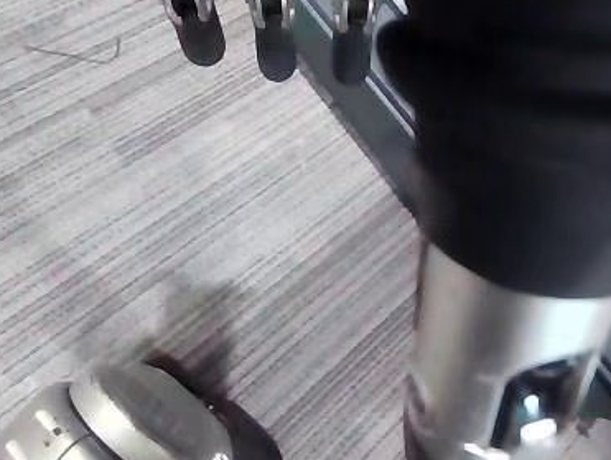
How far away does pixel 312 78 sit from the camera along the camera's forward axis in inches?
25.61

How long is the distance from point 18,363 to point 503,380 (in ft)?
1.837

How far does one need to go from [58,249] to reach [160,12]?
12.45 inches

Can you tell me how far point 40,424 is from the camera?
0.810 ft

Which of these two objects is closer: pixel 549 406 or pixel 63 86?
pixel 549 406

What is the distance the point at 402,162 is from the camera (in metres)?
0.590

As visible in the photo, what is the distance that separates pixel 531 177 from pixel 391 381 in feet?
1.865

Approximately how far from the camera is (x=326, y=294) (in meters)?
0.606

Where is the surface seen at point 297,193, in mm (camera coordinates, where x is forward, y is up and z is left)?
(621, 46, 9)

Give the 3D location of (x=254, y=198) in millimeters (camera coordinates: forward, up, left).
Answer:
(610, 39, 60)

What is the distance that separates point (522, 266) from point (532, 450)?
1.90 inches

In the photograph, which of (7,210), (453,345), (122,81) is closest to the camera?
(453,345)

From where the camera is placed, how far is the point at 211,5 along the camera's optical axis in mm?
147

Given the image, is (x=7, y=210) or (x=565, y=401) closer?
(x=565, y=401)

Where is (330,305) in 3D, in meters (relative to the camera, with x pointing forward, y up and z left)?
(0.605, -0.088, -0.031)

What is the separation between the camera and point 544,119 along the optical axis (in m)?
0.063

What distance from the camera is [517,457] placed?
0.105 meters

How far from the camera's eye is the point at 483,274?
0.082 metres

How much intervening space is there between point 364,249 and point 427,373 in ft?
1.717

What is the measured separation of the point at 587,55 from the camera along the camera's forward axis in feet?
0.185

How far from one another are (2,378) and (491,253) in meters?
0.578

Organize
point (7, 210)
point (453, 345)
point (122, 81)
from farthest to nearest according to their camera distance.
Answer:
point (122, 81)
point (7, 210)
point (453, 345)

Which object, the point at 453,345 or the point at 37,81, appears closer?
the point at 453,345
